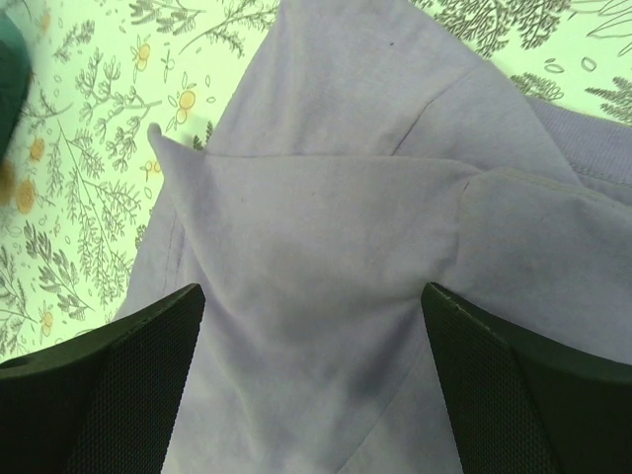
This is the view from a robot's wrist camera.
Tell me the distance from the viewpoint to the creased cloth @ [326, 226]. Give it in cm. Somewhere near 17 cm.
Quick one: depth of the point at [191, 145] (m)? Its depth is about 0.22 m.
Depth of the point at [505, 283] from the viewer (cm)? Estimated at 13 cm.
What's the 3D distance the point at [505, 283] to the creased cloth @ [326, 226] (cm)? Around 7 cm, point to point.
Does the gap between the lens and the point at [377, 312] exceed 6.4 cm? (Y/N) Y
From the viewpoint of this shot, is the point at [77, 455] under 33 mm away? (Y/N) N
